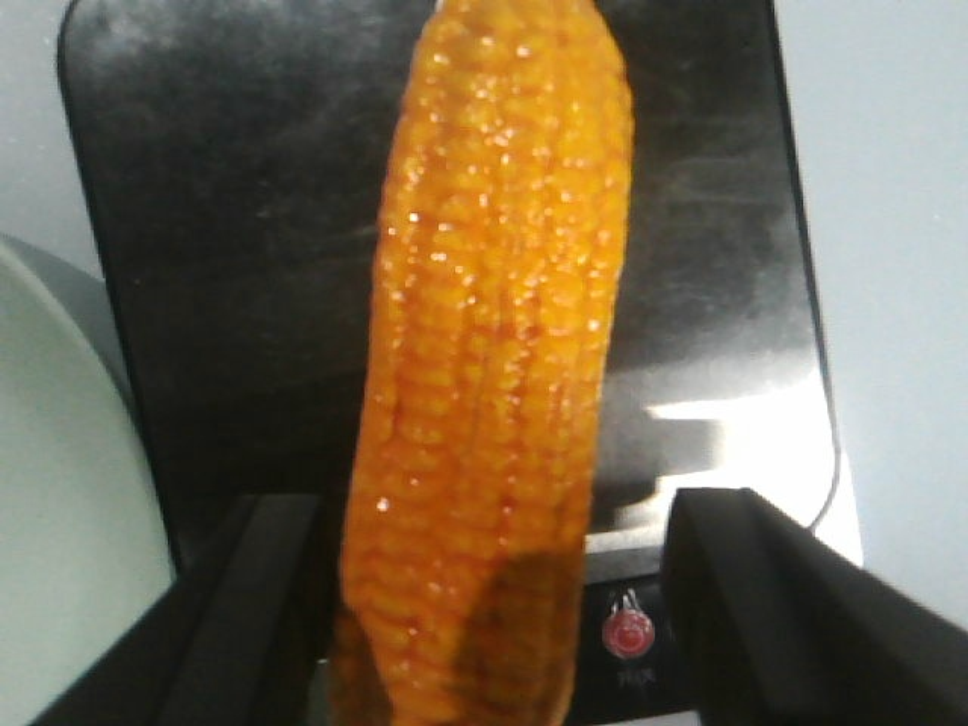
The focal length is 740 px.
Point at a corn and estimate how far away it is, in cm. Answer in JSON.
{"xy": [502, 248], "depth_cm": 10.6}
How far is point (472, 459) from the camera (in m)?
0.11
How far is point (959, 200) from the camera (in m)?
0.17
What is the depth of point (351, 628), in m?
0.11
